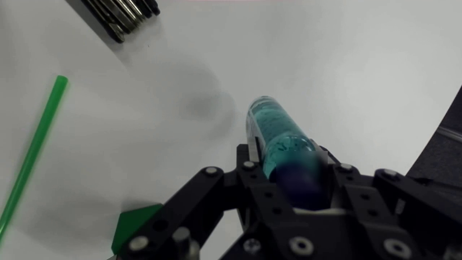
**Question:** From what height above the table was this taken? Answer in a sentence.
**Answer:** The camera is 23.9 centimeters above the table.

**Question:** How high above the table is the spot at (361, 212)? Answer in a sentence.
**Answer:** Measured up from the table, the spot at (361, 212) is at 18.3 centimeters.

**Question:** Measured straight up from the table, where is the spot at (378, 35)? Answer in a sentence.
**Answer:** Measured up from the table, the spot at (378, 35) is at 0.0 centimeters.

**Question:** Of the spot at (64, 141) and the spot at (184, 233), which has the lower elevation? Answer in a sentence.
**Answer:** Of the spot at (64, 141) and the spot at (184, 233), the spot at (64, 141) is lower.

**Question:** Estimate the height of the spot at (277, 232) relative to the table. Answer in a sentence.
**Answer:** Measured up from the table, the spot at (277, 232) is at 18.8 centimeters.

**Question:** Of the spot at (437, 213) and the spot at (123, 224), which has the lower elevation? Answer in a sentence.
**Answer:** Of the spot at (437, 213) and the spot at (123, 224), the spot at (123, 224) is lower.

